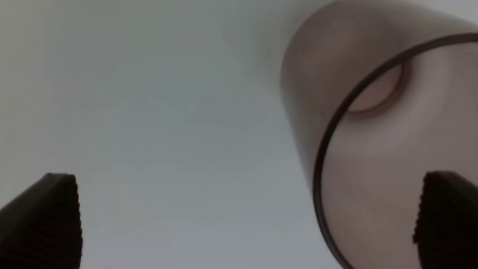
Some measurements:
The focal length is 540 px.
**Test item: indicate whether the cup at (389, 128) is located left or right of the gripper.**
right

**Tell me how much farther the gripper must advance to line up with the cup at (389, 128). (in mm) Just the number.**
86

